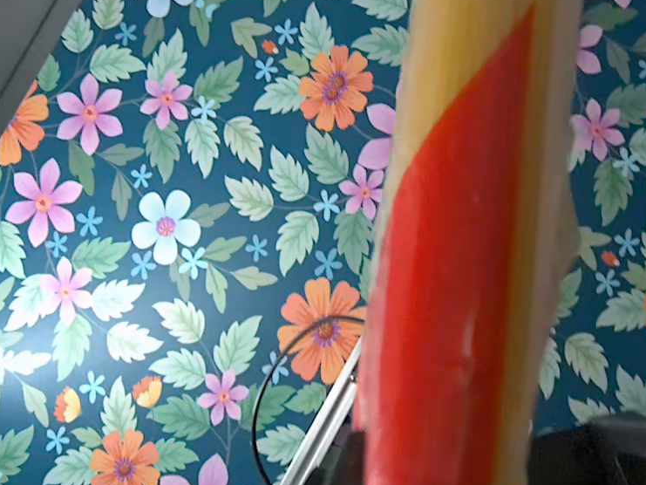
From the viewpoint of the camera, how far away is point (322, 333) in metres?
0.777

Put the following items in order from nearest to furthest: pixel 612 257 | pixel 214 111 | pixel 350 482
pixel 350 482 < pixel 612 257 < pixel 214 111

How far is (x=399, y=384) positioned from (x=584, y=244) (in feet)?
2.386

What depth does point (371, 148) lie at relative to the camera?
743 millimetres

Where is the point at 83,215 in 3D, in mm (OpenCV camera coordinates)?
(-303, -42, 823)

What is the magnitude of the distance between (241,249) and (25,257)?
284 millimetres

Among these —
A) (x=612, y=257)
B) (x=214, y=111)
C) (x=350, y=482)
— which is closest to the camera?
(x=350, y=482)

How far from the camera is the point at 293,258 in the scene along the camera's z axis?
30.55 inches

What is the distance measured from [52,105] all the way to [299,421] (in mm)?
501

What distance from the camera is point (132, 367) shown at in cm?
82.6

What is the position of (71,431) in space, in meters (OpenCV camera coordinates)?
(-0.303, 0.209, 0.845)

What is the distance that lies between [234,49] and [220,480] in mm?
506

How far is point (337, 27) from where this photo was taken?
734 mm

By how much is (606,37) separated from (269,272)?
1.686ft

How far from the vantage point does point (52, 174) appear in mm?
827

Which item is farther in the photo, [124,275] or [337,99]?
[124,275]

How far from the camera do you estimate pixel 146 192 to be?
31.69 inches

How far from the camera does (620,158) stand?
690mm

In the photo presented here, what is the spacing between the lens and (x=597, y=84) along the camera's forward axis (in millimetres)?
684

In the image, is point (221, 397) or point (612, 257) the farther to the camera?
point (221, 397)

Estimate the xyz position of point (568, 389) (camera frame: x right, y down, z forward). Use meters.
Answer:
(0.307, 0.167, 0.732)

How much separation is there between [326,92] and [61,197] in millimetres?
370

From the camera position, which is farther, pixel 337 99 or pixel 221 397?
pixel 221 397
